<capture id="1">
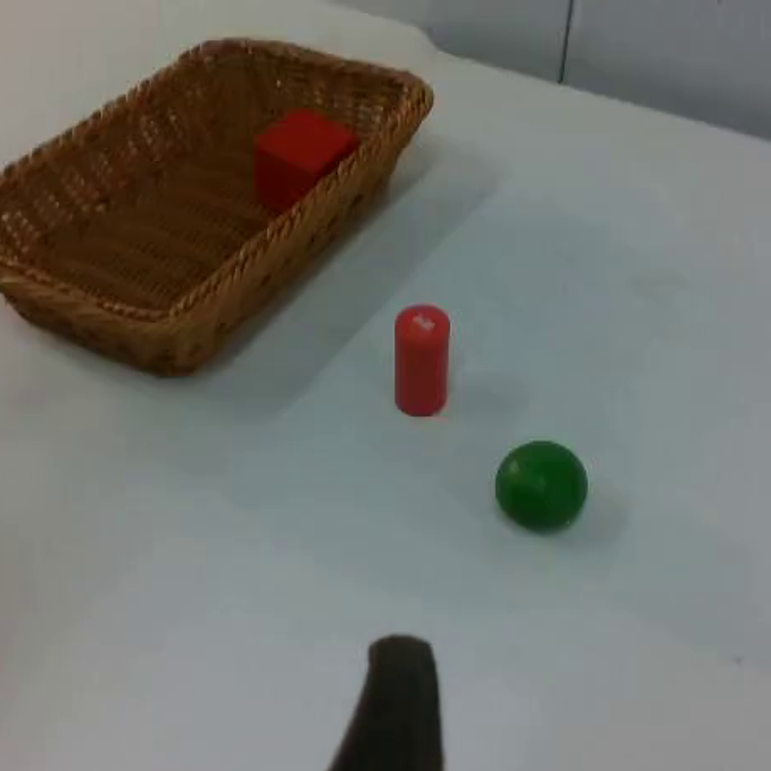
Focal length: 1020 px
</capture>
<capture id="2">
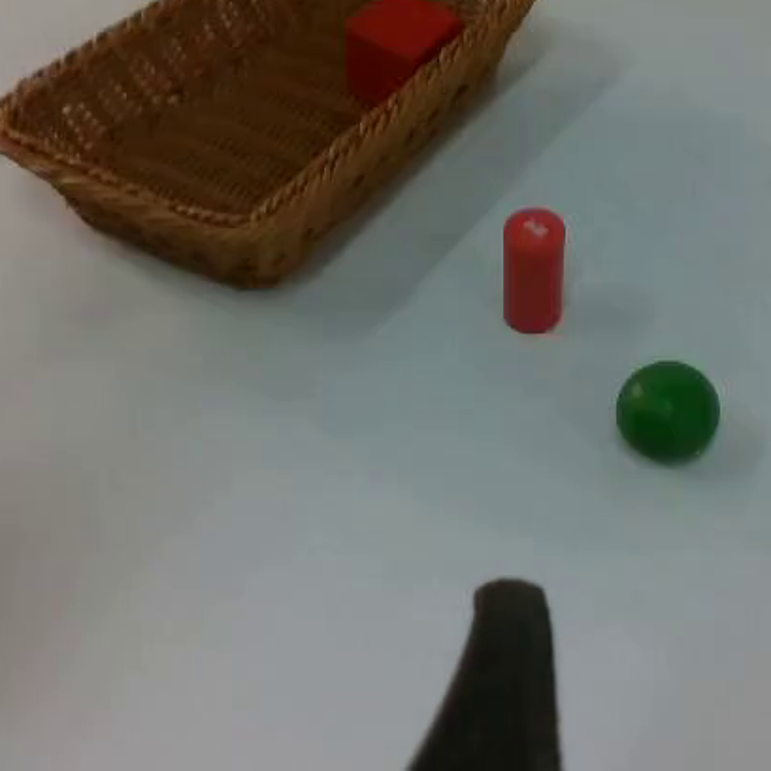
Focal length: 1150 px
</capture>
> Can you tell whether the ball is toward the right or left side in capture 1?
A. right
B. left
A
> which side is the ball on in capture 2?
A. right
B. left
A
